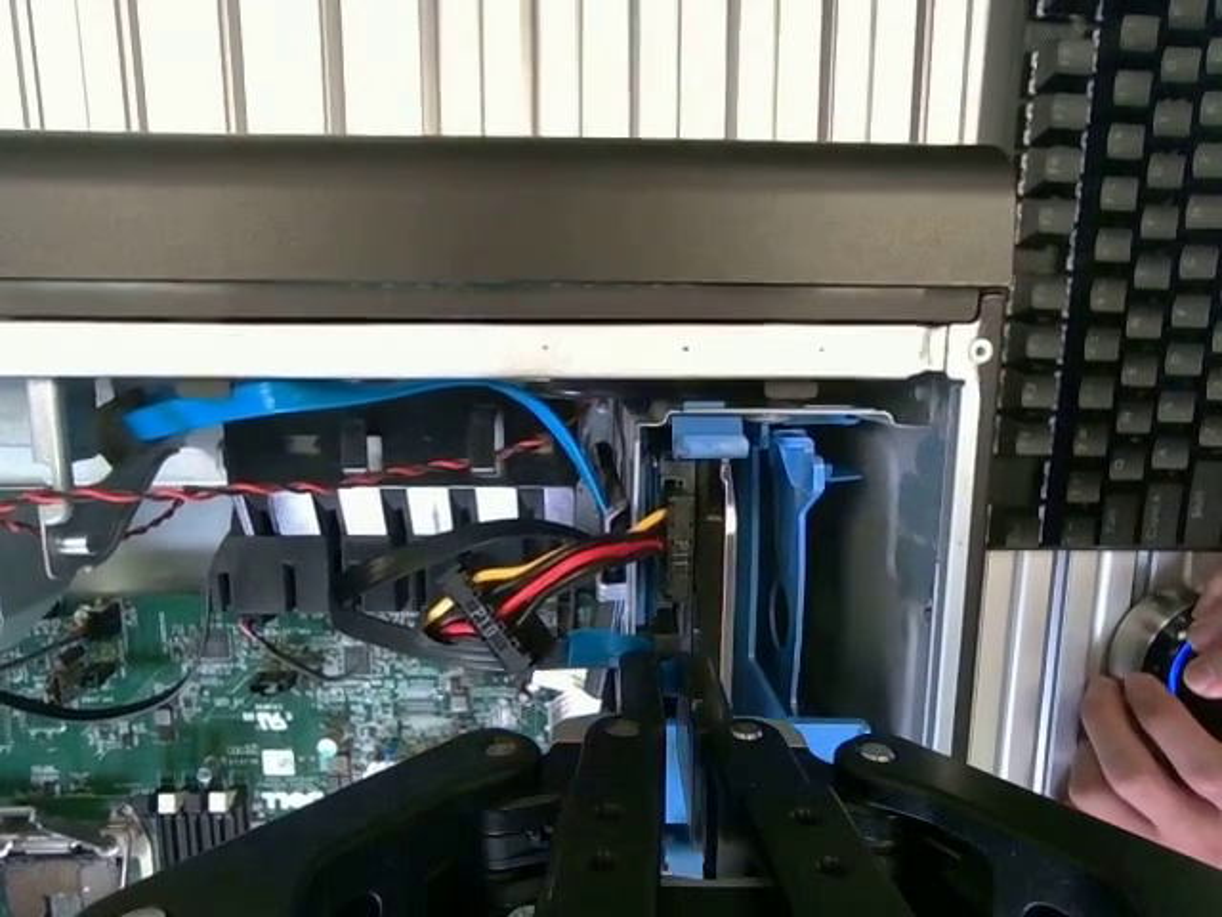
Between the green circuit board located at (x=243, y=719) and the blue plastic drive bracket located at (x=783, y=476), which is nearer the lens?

The blue plastic drive bracket.

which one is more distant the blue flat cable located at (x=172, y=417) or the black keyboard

The black keyboard.

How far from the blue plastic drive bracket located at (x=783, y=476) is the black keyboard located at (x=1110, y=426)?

19.1 cm.

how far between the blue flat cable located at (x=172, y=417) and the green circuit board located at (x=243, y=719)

20.5 cm.

